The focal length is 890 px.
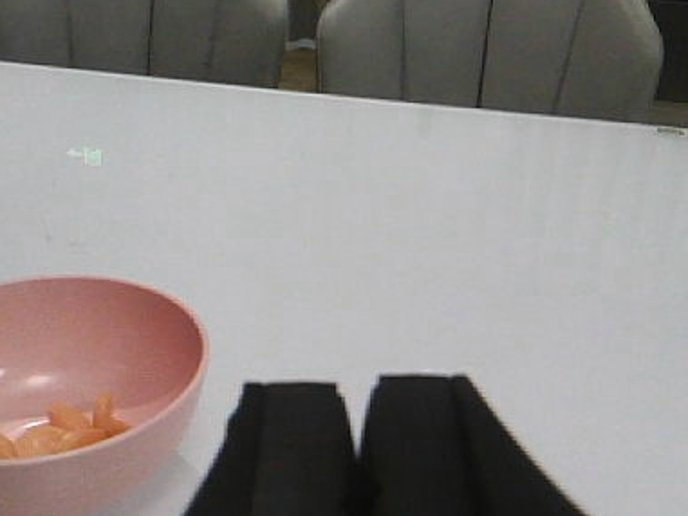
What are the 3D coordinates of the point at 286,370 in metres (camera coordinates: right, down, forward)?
(-0.030, 0.058, 0.465)

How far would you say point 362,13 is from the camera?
121.7 centimetres

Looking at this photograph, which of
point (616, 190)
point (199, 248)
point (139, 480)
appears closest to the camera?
point (139, 480)

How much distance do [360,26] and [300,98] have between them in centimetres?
37.2

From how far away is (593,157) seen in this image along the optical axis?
778 mm

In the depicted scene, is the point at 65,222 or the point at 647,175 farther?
the point at 647,175

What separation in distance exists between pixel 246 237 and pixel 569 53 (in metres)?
0.775

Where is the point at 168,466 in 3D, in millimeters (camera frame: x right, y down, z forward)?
(-77, 91, 396)

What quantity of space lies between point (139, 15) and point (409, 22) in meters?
0.429

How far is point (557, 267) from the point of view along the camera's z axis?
0.586 m

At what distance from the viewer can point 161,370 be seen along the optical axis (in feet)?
1.355

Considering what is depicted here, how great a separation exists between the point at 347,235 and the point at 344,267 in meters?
0.049

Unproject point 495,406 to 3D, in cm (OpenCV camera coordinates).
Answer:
(7.5, 7.4, 44.9)

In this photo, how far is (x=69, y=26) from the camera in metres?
1.356

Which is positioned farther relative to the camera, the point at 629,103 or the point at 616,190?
the point at 629,103

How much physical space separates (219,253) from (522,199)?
249mm

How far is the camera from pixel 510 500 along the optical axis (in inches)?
3.41

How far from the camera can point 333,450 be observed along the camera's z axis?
0.100 meters

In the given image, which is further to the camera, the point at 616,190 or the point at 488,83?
the point at 488,83

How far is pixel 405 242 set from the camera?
1.999 ft

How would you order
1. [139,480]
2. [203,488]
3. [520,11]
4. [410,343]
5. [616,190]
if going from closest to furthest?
[203,488], [139,480], [410,343], [616,190], [520,11]

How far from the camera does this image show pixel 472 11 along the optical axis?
1.268m

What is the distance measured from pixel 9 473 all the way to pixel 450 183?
46.7 cm
